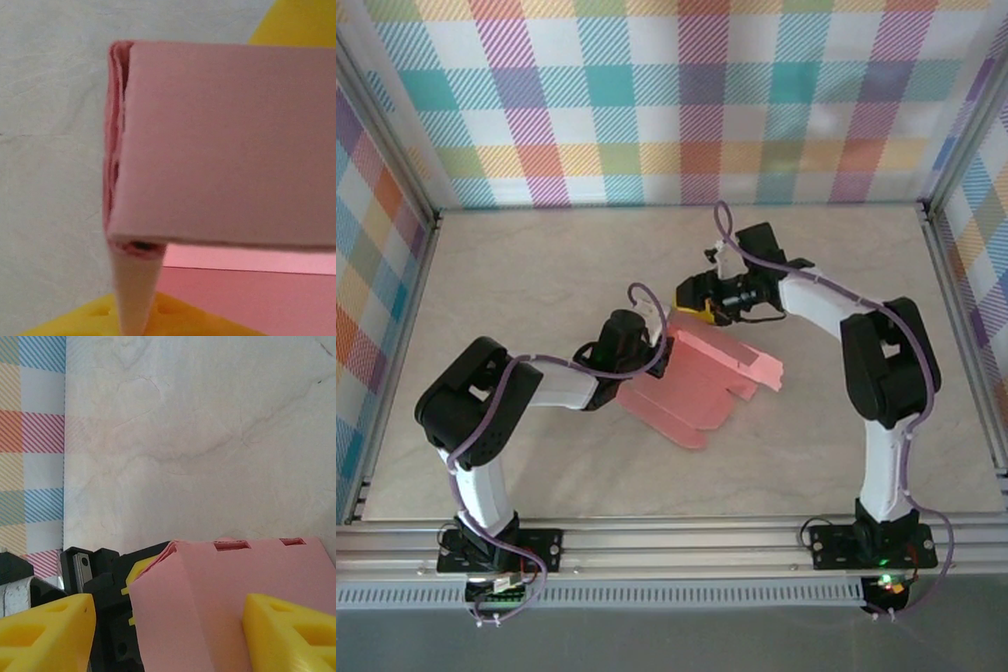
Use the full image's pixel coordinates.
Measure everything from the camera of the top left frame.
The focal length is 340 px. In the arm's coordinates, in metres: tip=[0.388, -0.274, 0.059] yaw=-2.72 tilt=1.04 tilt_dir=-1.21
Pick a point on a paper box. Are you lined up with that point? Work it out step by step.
Paper box: pixel (264, 150)
Spot straight below the gripper: (133, 312)
Gap right in the image: about 0.012 m
Gap up in the image: about 0.007 m
Image right, in the arm's axes = (cos(yaw), sin(yaw)) = (cos(-2.72), sin(-2.72)) = (-0.912, -0.409)
Image up, in the arm's axes = (-sin(yaw), cos(yaw)) = (0.409, -0.912)
Move = gap right * image right + gap up * image up = 0.012 * (-0.912, -0.409) + 0.007 * (0.409, -0.912) = (-0.008, -0.011) m
Target = tip + move = (0.388, -0.274) + (-0.008, -0.011) = (0.380, -0.285) m
Distance to move = sqrt((-0.008)^2 + (-0.011)^2) = 0.014 m
Lined up (within 0.02 m)? 0.014 < 0.02, so yes
